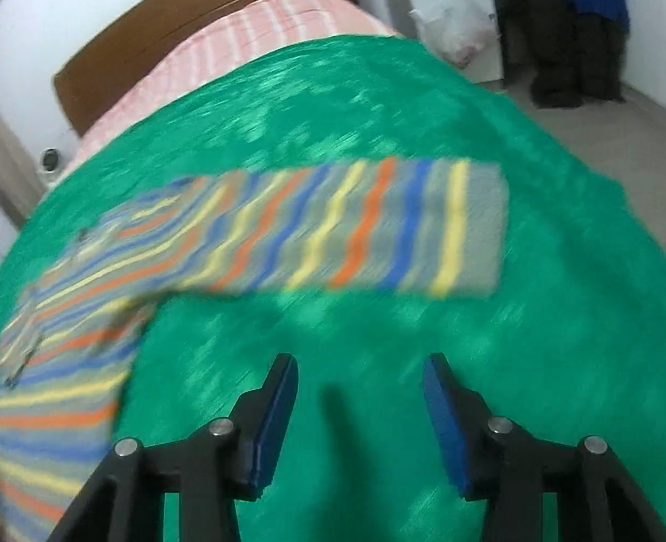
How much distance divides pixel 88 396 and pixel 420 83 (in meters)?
0.491

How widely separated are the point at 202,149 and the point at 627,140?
1.533m

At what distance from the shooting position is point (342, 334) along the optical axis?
0.166 metres

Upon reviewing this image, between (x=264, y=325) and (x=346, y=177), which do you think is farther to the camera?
(x=346, y=177)

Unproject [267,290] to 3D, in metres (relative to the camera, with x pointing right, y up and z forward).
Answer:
(-0.040, -0.012, 0.201)

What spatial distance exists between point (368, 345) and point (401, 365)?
0.77 inches

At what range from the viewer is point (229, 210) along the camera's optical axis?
0.898 ft

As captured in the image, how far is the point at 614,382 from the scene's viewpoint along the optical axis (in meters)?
0.097

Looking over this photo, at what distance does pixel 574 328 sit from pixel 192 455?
15.7cm

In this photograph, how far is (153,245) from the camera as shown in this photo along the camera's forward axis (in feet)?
0.927

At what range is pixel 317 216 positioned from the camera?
22.7cm

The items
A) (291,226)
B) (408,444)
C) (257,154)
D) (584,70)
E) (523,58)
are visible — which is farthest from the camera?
(523,58)

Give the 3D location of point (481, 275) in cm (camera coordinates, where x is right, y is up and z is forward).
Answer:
(7.6, -0.2, 15.7)

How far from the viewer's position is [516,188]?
0.195m

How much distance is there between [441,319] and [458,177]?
10.4cm

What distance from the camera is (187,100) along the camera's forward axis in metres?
0.767

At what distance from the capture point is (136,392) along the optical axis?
0.185 metres

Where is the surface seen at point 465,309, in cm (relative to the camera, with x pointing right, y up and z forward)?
(6.3, -1.8, 15.0)

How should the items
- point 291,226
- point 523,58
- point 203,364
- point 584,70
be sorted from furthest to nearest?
point 523,58 > point 584,70 > point 291,226 > point 203,364

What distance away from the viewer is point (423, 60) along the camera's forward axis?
52.7 cm

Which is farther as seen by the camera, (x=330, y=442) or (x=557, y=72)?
(x=557, y=72)

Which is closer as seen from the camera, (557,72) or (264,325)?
(264,325)

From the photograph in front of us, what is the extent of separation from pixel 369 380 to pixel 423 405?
28 mm
